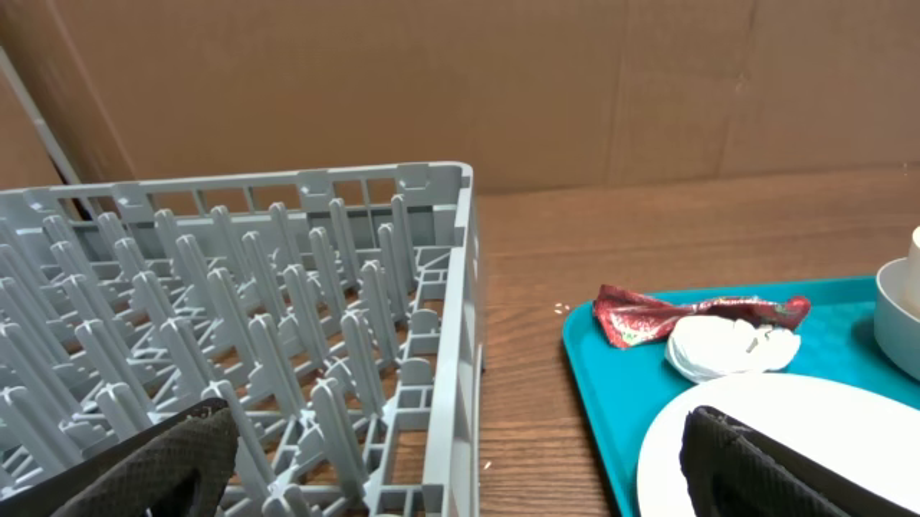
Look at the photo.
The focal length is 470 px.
**Question:** Gripper needs to go left or right to reach the teal tray at 604,417?
**Answer:** right

**Question:** remaining end effector advance to the teal tray at 604,417? [centimetres] Digits only.
**Answer:** 14.8

